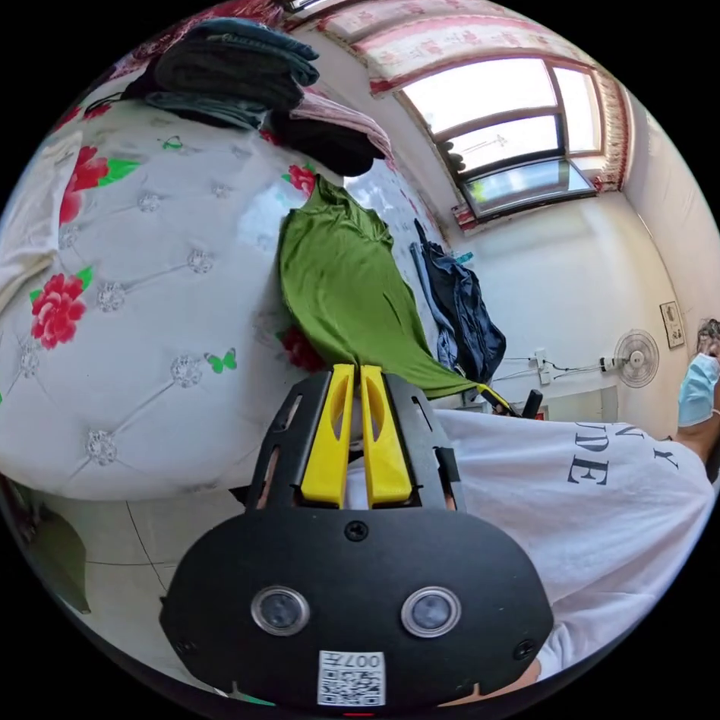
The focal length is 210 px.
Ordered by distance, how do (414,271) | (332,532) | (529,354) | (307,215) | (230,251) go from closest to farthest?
1. (332,532)
2. (230,251)
3. (307,215)
4. (414,271)
5. (529,354)

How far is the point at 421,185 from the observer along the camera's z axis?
1620mm

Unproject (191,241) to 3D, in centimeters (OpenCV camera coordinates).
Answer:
(-21.4, -15.1, 19.6)

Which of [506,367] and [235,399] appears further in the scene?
[506,367]

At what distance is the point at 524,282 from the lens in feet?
5.52

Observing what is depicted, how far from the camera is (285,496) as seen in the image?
58 mm

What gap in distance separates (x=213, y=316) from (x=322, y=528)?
255 mm

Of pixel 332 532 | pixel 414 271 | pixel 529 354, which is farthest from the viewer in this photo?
pixel 529 354

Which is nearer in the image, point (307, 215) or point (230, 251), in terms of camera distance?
point (230, 251)

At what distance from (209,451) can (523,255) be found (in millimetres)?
2654

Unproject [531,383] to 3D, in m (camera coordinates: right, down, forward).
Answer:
(1.581, 0.209, 1.588)

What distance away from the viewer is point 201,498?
16.2 cm

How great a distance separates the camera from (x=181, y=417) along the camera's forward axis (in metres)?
0.17

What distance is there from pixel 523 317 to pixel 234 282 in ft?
7.50

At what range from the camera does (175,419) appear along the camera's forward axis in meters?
0.16

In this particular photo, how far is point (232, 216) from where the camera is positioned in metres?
0.25

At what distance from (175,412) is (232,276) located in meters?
0.18

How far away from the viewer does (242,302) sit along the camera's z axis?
0.820 feet

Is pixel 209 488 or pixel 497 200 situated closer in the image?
pixel 209 488

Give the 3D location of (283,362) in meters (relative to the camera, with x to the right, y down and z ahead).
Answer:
(-0.106, 0.003, 0.285)

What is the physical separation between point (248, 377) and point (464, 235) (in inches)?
106.70

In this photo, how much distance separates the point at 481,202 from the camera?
1.76 metres

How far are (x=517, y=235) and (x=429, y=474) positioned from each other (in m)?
2.71
